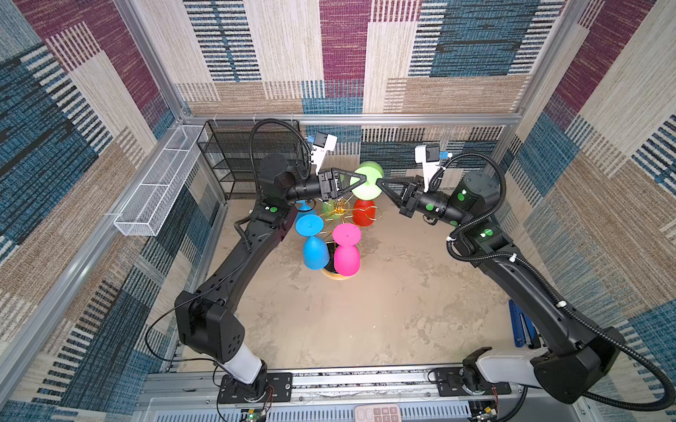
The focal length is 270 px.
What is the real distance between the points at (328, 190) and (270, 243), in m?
0.162
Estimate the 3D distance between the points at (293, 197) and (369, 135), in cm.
57.4
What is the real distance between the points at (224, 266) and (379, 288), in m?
0.594
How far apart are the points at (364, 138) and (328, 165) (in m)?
0.198
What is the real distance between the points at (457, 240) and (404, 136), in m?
0.648
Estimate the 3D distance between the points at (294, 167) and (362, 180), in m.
0.158
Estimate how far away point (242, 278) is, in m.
0.483
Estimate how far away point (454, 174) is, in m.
1.199
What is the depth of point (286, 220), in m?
0.563
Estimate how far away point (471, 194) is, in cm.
47.4
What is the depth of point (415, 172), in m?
1.197
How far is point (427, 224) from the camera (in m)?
0.592
